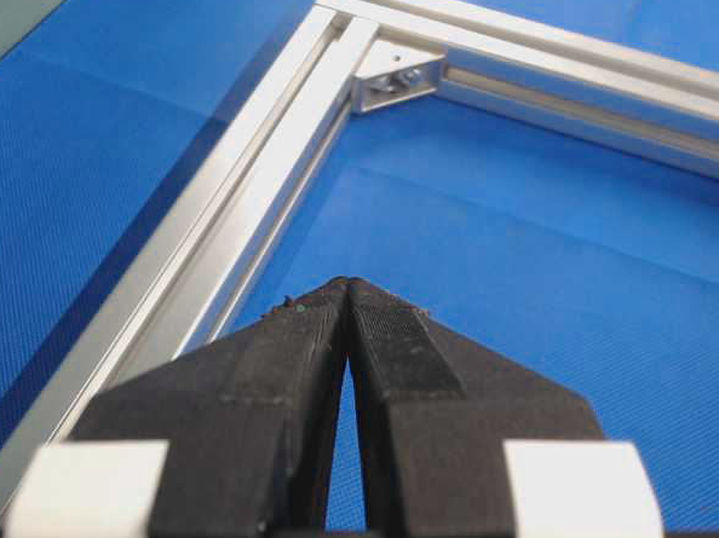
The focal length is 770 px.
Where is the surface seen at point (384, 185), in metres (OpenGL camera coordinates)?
(0.009, 0.032, -0.294)

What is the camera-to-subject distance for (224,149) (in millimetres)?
258

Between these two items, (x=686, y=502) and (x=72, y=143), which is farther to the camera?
(x=72, y=143)

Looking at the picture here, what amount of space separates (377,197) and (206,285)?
0.299 feet

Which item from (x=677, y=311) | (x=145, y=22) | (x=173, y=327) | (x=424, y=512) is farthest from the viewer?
(x=145, y=22)

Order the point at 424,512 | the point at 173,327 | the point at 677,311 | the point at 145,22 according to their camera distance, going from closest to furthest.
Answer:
the point at 424,512, the point at 173,327, the point at 677,311, the point at 145,22

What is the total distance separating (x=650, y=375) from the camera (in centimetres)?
25.3

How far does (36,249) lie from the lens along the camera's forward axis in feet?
0.86

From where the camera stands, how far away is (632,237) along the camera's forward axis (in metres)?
0.29

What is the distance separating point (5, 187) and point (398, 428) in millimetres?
249

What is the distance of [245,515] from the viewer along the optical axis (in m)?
0.06

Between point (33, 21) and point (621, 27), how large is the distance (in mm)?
272

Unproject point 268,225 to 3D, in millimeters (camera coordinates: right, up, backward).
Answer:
(-30, 14, -251)

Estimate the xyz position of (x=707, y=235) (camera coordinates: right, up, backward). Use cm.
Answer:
(13.1, 1.3, -29.3)

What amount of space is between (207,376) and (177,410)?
12 mm

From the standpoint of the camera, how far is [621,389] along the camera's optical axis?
0.25 metres

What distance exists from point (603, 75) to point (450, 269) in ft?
0.33

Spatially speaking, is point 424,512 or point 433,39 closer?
point 424,512

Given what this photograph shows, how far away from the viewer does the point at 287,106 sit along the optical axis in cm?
28.6

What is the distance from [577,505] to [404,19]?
0.28 meters

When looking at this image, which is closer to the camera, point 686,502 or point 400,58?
point 686,502

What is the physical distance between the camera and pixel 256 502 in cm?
6.3

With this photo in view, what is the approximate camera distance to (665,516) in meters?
0.22
